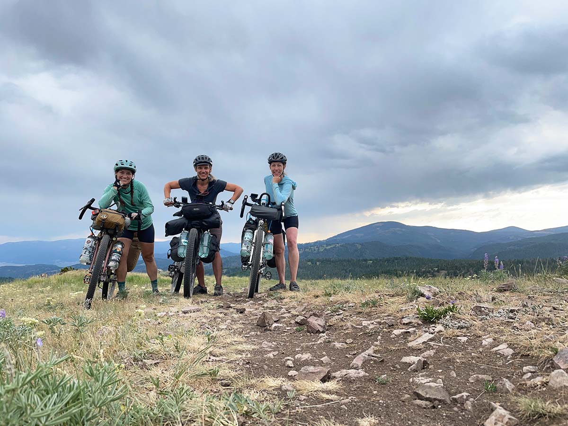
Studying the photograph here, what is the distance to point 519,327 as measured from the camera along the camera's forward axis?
344 cm

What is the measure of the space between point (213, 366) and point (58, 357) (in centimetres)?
133

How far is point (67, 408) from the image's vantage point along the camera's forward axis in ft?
5.25

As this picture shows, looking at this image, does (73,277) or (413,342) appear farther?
(73,277)

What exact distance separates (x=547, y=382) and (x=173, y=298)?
675 cm

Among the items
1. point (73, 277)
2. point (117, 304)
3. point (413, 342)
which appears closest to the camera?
point (413, 342)

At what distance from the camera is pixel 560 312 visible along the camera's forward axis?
12.4 feet

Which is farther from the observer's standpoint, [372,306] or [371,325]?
[372,306]

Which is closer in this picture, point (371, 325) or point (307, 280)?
point (371, 325)

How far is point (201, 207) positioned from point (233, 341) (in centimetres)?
423

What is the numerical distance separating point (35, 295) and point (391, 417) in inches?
481

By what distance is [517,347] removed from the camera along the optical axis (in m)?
3.06

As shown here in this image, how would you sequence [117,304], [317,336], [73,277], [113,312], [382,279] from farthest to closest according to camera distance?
[73,277] → [382,279] → [117,304] → [113,312] → [317,336]

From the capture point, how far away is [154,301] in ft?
22.9

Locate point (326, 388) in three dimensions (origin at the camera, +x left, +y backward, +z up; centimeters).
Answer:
(-34, -260, -138)

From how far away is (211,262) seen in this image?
27.9 feet

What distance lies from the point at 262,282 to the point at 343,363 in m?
16.6

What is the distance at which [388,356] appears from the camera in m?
3.38

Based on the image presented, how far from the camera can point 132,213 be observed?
748 centimetres

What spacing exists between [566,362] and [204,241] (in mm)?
6856

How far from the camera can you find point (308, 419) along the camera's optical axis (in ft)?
6.89

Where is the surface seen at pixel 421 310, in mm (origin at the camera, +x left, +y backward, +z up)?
(-1897, -4539, -1337)

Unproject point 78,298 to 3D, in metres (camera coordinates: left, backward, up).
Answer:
(4.85, -7.80, -2.03)
